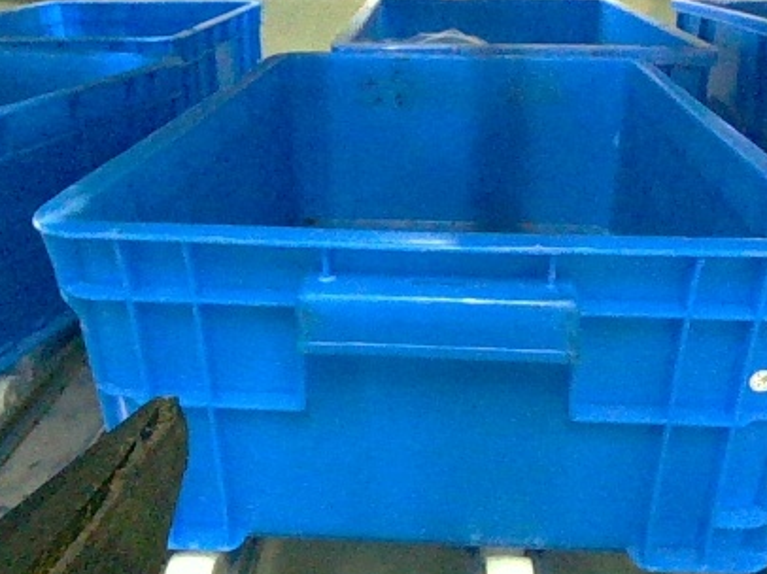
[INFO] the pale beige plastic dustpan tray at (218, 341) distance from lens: pale beige plastic dustpan tray not visible
[INFO] large blue crate pixel: (448, 335)
